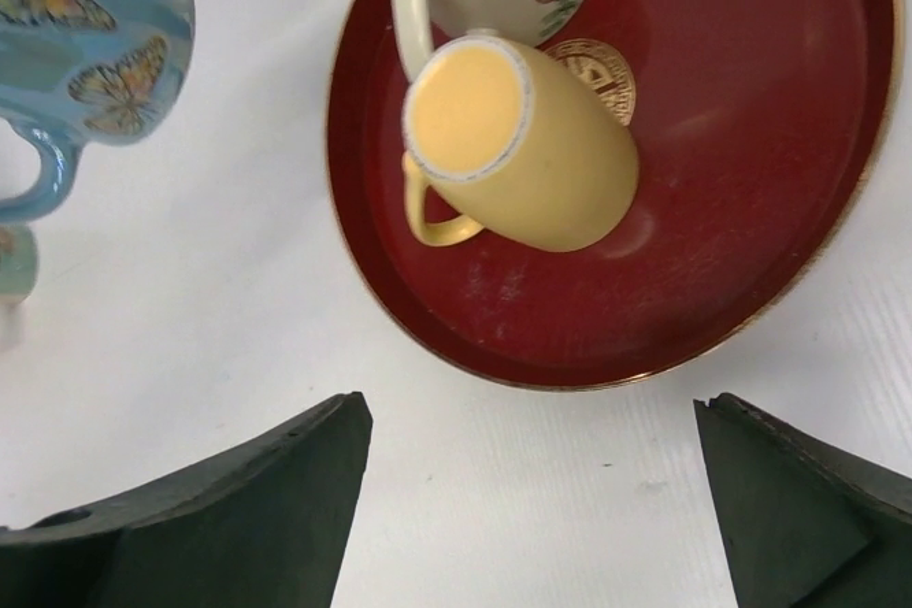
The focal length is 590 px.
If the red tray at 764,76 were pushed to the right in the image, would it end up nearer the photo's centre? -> no
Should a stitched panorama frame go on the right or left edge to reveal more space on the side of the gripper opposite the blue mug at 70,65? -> right
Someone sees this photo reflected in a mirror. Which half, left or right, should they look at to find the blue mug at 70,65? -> right
